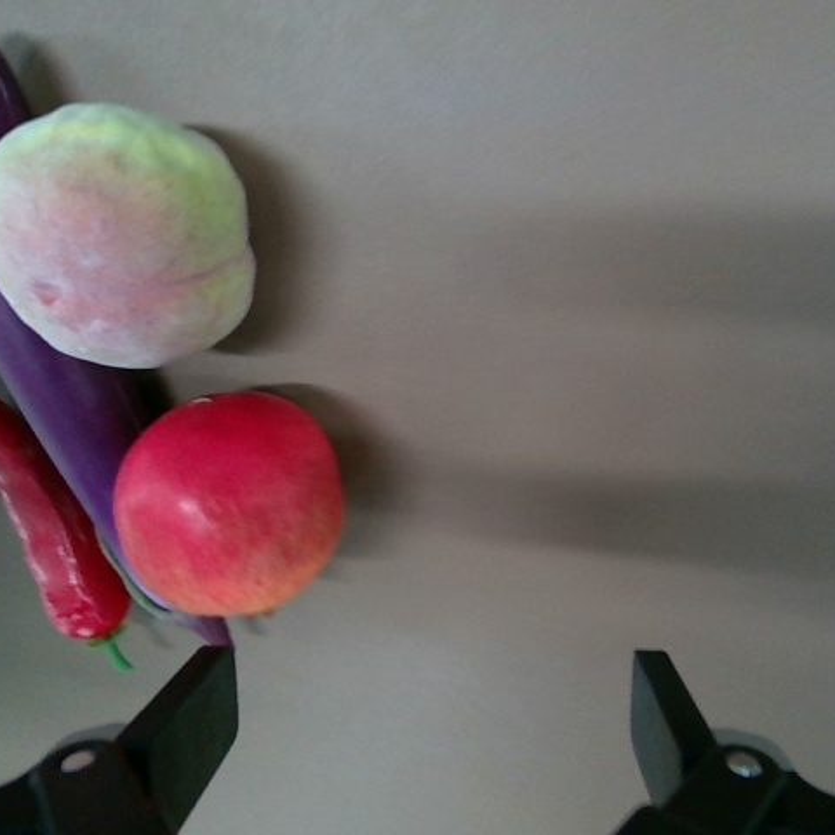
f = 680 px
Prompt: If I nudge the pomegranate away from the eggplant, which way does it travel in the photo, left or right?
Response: Right

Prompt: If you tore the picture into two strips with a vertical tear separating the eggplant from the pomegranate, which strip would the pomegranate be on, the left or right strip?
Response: Right

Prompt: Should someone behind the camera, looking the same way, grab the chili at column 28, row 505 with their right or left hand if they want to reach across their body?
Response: Right

